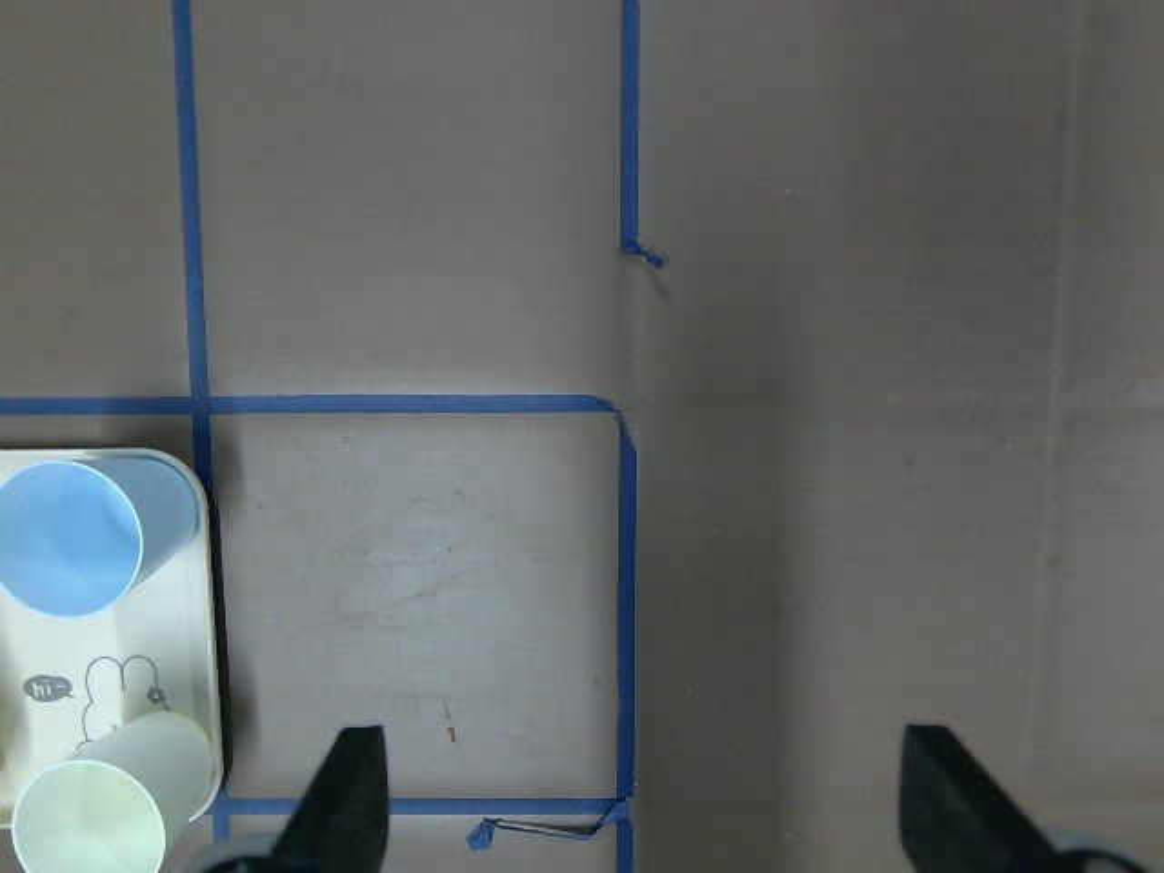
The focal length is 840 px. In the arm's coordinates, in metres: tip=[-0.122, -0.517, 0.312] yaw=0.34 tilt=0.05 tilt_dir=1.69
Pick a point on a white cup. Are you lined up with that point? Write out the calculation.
White cup: at (102, 819)
Going straight down, the gripper lands at: (607, 506)
Offset right in the image: about -0.283 m
Offset up in the image: about -0.164 m
Image right, in the arm's axes = (cos(yaw), sin(yaw)) = (cos(0.34), sin(0.34)) = (0.943, 0.333)
Image up, in the arm's axes = (-sin(yaw), cos(yaw)) = (-0.333, 0.943)
Move = offset right * image right + offset up * image up = -0.283 * (0.943, 0.333) + (-0.164) * (-0.333, 0.943) = (-0.212, -0.249) m
New position = tip + move = (-0.122, -0.517) + (-0.212, -0.249) = (-0.334, -0.766) m
Length of the move = sqrt((-0.212)^2 + (-0.249)^2) = 0.327 m
Lined up (within 0.02 m)? 0.327 >= 0.02, so no
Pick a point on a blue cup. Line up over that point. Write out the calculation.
Blue cup: at (73, 539)
Going straight down, the gripper lands at: (607, 506)
Offset right in the image: about -0.284 m
Offset up in the image: about -0.007 m
Image right, in the arm's axes = (cos(yaw), sin(yaw)) = (cos(0.34), sin(0.34)) = (0.943, 0.333)
Image up, in the arm's axes = (-sin(yaw), cos(yaw)) = (-0.333, 0.943)
Move = offset right * image right + offset up * image up = -0.284 * (0.943, 0.333) + (-0.007) * (-0.333, 0.943) = (-0.265, -0.101) m
New position = tip + move = (-0.122, -0.517) + (-0.265, -0.101) = (-0.387, -0.618) m
Length of the move = sqrt((-0.265)^2 + (-0.101)^2) = 0.284 m
Lined up to begin with (within 0.02 m)? 0.284 >= 0.02, so no
